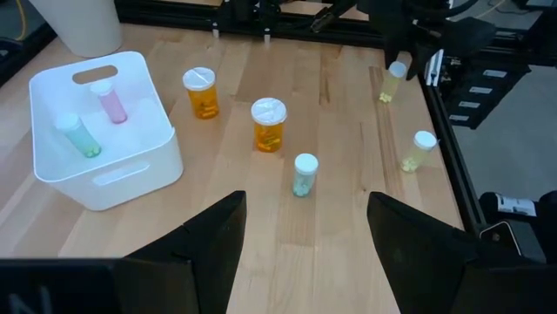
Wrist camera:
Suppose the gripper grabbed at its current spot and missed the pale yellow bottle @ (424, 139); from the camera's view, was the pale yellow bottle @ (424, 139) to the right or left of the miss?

right

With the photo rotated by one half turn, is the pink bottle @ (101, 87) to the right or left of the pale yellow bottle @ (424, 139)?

right

